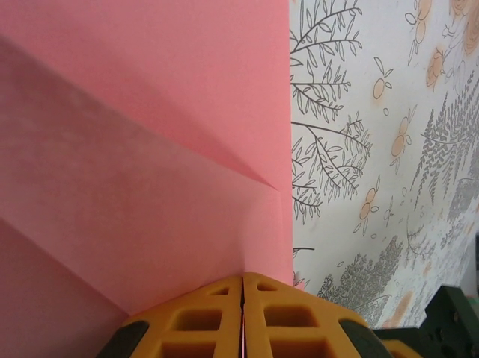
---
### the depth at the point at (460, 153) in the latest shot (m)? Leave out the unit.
0.238

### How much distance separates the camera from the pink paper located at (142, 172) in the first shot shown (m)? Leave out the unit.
0.059

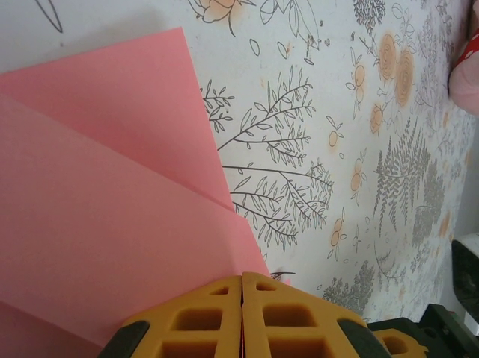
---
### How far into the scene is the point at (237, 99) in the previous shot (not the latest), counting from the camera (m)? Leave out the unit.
0.070

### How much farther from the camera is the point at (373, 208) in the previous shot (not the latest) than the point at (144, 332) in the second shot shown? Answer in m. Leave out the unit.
0.090

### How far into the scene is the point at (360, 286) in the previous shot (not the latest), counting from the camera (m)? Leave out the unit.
0.173

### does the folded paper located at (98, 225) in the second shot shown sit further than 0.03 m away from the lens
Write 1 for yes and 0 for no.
1

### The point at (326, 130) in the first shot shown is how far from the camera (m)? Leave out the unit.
0.101

